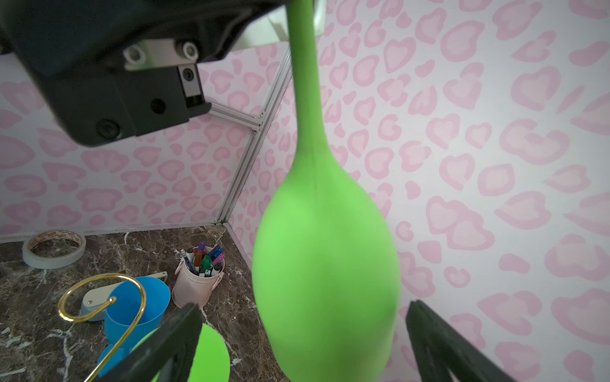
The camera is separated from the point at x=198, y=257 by 19.8 in.
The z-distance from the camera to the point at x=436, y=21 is 17.6 in.
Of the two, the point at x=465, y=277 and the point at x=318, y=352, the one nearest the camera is the point at x=318, y=352.
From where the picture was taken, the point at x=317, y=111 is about 2.7 in away.
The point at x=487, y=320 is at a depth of 14.9 in.
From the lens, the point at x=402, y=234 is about 18.6 in away.
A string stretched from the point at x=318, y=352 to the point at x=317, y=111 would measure 3.5 in.
